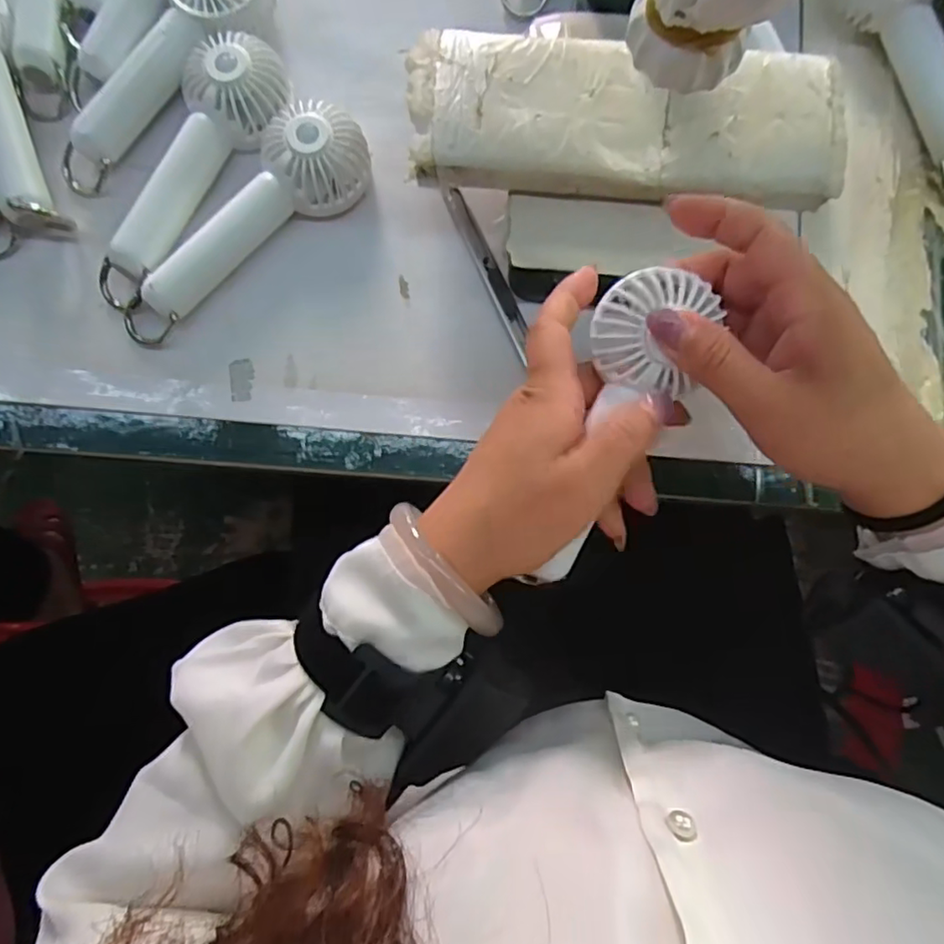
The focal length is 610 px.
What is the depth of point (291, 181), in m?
0.31
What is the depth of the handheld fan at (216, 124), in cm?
33.0
